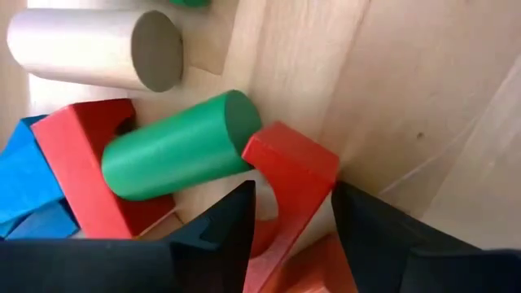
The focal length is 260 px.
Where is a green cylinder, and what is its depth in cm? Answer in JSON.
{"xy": [180, 153], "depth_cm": 9.2}
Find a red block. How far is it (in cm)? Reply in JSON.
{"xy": [75, 133], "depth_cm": 10.5}
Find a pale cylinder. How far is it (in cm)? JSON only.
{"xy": [106, 48], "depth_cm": 8.8}
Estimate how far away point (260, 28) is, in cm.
10.1
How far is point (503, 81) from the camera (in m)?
0.082
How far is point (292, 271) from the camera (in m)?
0.109
